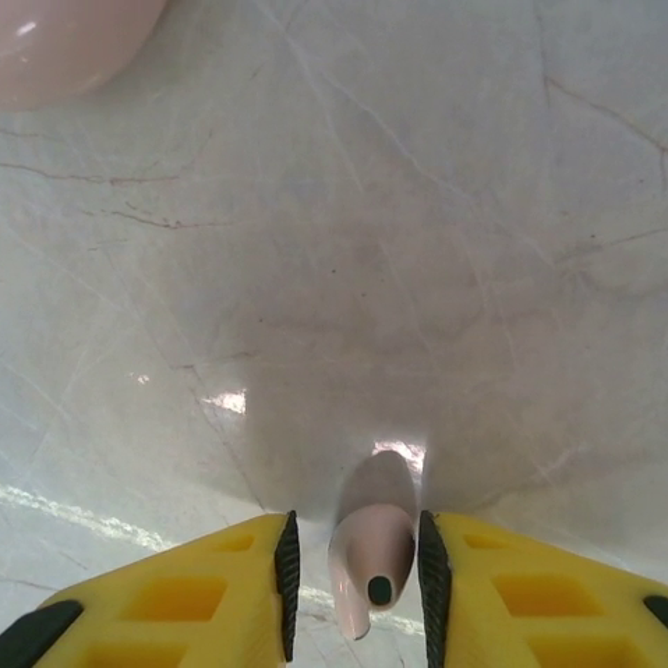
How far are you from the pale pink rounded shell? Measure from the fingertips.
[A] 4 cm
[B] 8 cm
[B] 8 cm
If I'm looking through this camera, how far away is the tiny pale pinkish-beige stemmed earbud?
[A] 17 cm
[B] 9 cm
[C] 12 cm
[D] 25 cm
[B] 9 cm
